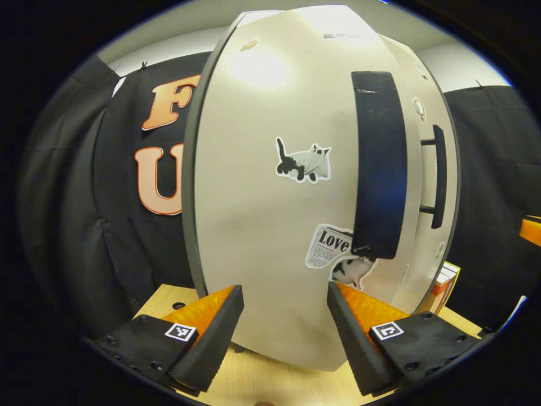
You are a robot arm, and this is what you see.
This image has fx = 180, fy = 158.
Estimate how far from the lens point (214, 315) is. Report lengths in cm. ~8.9 cm.
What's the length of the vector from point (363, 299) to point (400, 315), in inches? ~1.3 in.
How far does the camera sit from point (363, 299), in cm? ~9.7 cm.
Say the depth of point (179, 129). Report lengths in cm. ~59.1 cm.
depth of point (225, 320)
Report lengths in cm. ~9.1 cm.
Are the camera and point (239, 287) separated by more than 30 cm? No.
